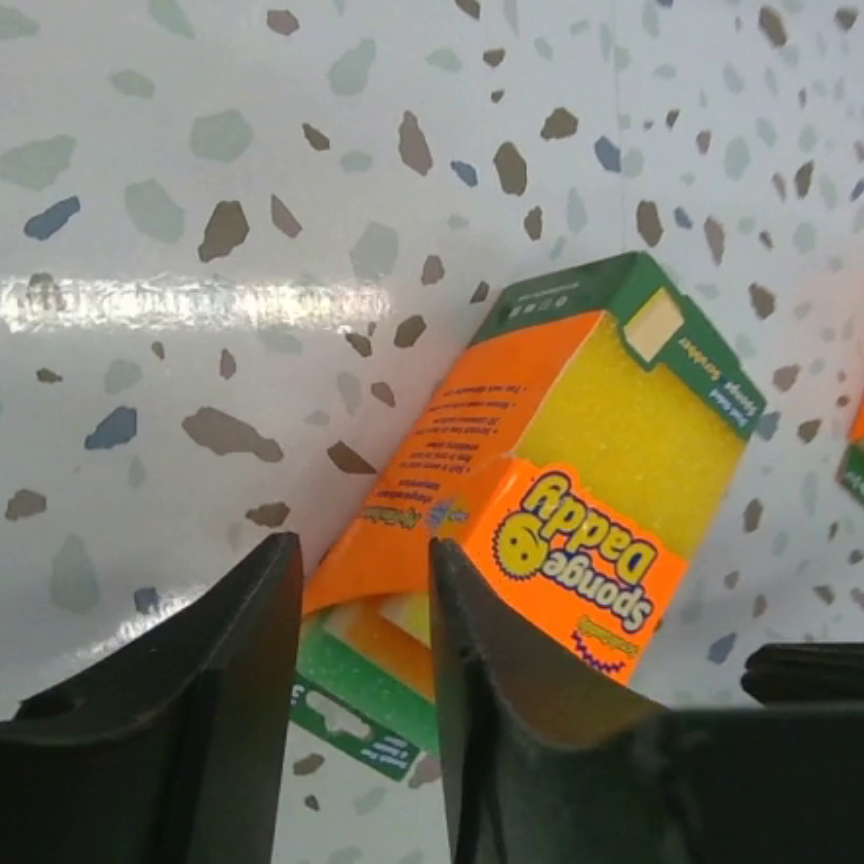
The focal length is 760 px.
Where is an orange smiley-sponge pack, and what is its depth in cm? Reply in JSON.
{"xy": [576, 447], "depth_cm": 20.0}
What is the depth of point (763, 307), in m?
0.344
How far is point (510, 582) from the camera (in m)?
0.189
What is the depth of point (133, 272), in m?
0.208
